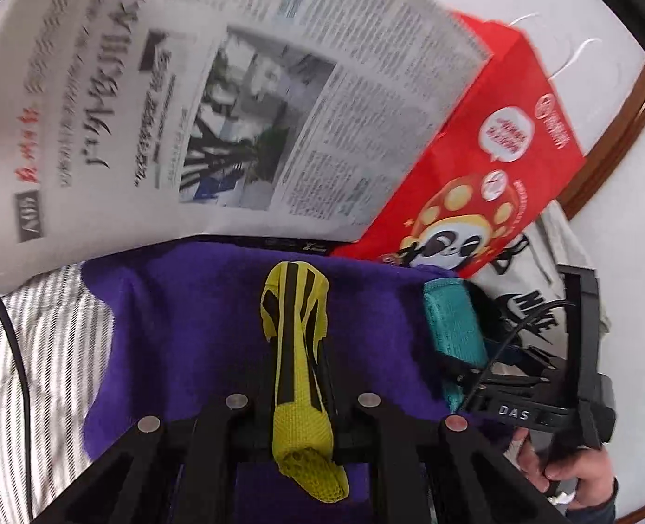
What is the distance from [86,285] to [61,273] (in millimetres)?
44

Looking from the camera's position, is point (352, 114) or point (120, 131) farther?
point (352, 114)

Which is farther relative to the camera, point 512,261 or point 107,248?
point 512,261

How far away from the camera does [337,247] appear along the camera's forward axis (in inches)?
9.80

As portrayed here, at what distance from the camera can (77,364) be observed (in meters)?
0.12

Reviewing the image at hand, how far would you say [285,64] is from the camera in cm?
11.9

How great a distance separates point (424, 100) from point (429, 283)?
150 mm

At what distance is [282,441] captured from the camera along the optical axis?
62 mm

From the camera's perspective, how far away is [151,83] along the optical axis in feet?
0.32

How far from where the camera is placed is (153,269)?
0.498 feet

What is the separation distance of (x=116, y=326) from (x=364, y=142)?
0.603 ft

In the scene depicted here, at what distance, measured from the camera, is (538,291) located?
1.087 ft

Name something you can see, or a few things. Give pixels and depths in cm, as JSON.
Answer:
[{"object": "cloth", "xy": [454, 322], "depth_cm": 23.3}, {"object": "newspaper", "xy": [212, 104], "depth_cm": 12.2}, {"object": "purple towel", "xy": [194, 322], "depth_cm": 17.2}]

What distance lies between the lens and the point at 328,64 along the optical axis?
126 mm

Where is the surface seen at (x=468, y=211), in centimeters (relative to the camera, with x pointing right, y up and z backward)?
(14.5, 5.1, -25.3)

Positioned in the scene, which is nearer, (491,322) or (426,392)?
(426,392)

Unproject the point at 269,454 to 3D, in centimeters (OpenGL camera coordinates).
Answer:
(-1.3, -5.0, -6.1)

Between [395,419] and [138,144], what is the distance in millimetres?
156
